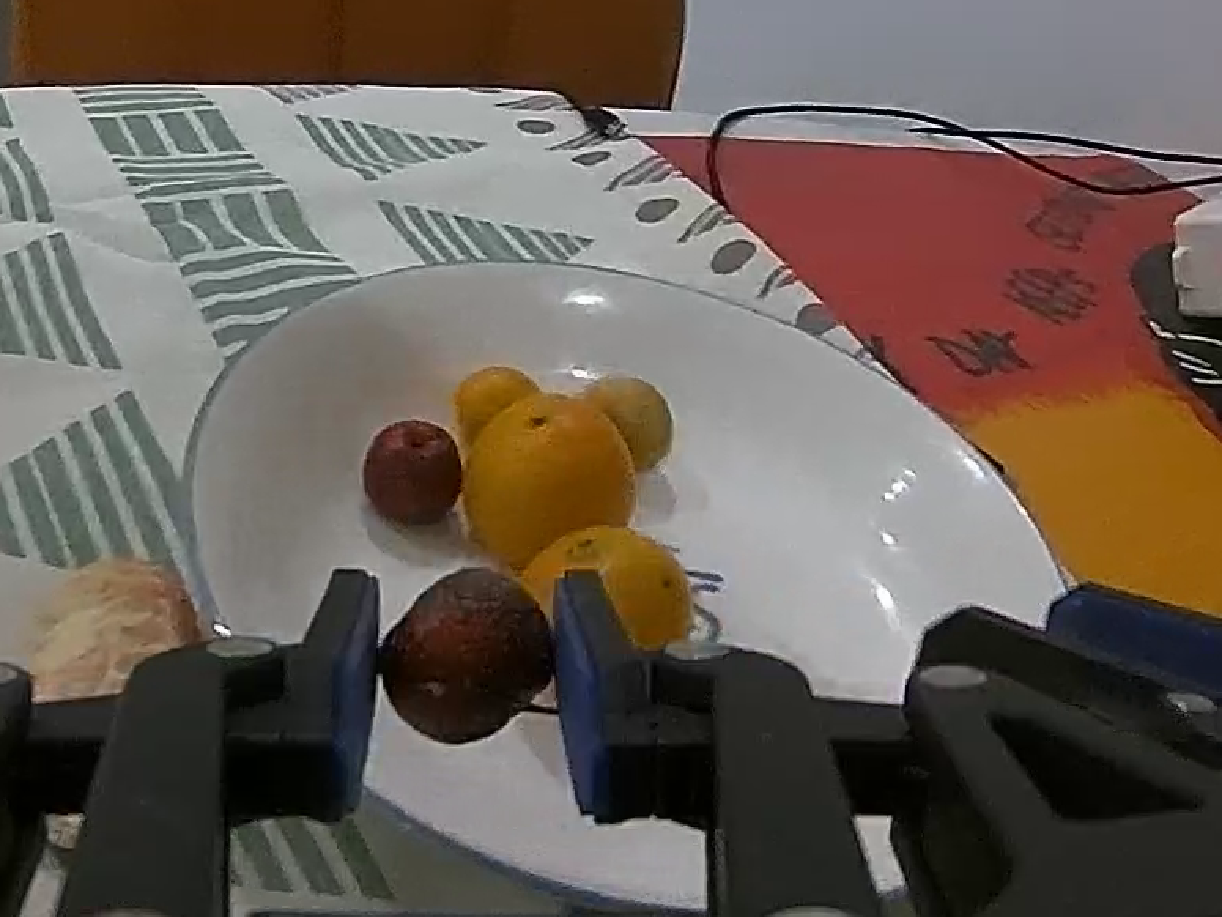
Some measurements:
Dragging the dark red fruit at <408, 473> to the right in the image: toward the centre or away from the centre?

toward the centre

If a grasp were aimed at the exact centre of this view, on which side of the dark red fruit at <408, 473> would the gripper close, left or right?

right

